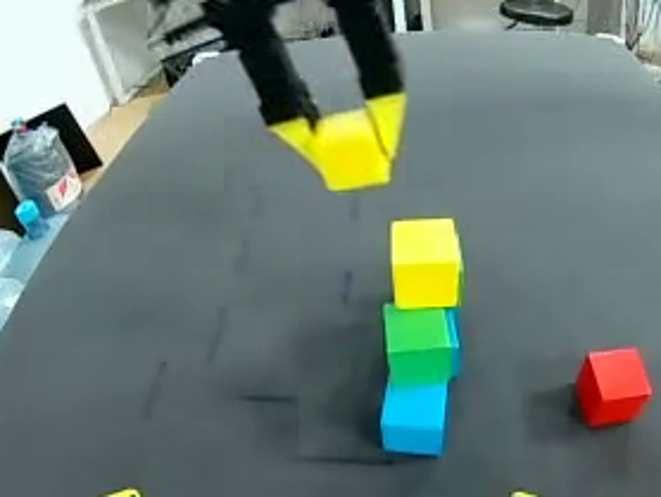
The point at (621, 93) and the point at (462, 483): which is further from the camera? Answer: I'd go with the point at (621, 93).
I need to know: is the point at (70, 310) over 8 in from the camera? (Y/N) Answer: Y
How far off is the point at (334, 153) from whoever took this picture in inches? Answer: The point at (334, 153) sits about 9.8 in away.
